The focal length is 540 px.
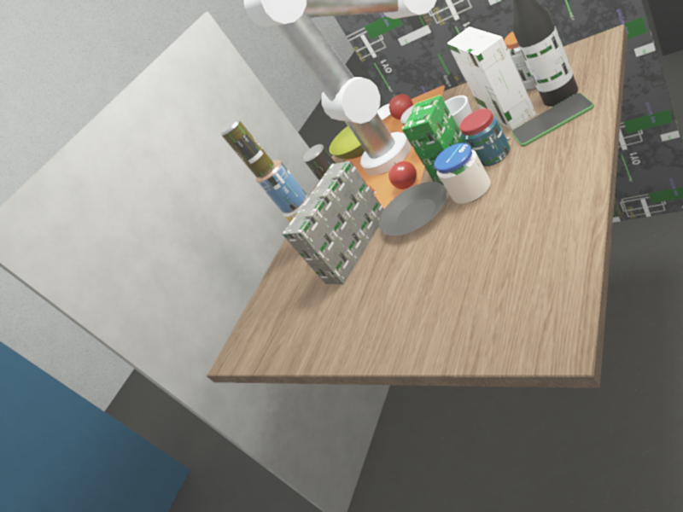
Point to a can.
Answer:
[283, 189]

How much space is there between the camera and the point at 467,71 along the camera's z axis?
4.043 ft

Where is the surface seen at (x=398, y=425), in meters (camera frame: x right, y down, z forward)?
(0.203, 0.607, 1.939)

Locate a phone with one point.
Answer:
(552, 119)

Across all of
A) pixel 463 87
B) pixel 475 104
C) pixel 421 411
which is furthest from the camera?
pixel 421 411

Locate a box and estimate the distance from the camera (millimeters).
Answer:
(492, 76), 1132 millimeters

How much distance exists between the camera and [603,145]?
1000mm

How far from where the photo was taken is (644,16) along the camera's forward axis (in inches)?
58.36

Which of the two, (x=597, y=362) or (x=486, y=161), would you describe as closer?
(x=597, y=362)

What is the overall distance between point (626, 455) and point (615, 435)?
0.061 metres

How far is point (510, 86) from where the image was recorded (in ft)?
3.778

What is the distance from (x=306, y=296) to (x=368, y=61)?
1042 millimetres

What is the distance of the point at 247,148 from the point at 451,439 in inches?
46.12

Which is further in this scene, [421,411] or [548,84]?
[421,411]

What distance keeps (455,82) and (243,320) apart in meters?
1.107

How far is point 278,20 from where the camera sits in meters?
1.159

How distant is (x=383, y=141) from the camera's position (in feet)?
4.528

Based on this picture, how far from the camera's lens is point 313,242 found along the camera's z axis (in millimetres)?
1100

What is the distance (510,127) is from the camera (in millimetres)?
1208

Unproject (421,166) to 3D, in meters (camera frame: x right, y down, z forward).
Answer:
(0.195, -0.218, 1.321)
